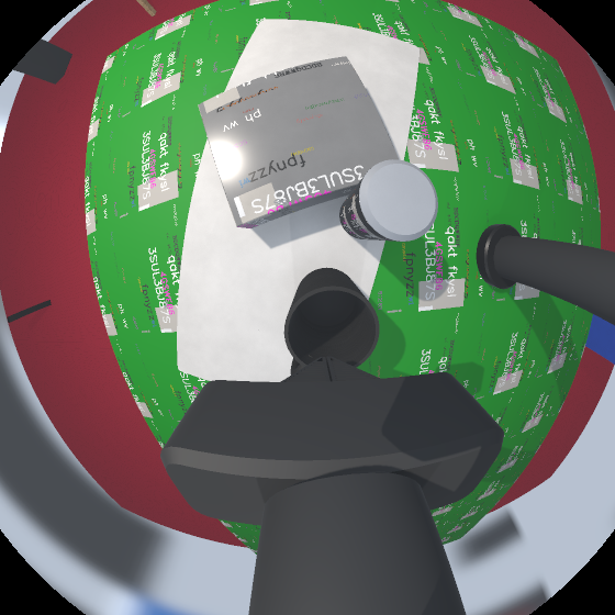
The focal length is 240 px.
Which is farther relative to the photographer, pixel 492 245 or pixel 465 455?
pixel 492 245

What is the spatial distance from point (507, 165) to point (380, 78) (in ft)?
0.718

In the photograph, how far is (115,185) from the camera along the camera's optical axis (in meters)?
0.241

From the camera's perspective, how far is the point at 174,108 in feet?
0.685

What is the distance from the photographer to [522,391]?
32.0 cm

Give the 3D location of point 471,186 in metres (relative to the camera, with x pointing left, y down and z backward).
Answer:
(-0.216, -0.160, -0.229)

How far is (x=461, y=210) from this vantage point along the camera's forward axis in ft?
0.788

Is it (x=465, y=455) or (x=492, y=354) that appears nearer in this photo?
(x=465, y=455)

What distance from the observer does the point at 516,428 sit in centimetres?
35.4

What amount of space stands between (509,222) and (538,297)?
150 mm

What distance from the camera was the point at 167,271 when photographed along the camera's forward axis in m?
0.279

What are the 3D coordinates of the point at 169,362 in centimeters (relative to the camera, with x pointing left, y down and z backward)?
(21.7, 8.7, -32.1)

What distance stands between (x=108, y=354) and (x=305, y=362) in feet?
6.113

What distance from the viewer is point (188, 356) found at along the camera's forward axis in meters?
0.313

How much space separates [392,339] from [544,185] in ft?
1.256

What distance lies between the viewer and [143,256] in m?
0.273

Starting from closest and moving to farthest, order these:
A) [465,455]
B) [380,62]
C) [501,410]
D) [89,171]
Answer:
1. [465,455]
2. [380,62]
3. [89,171]
4. [501,410]
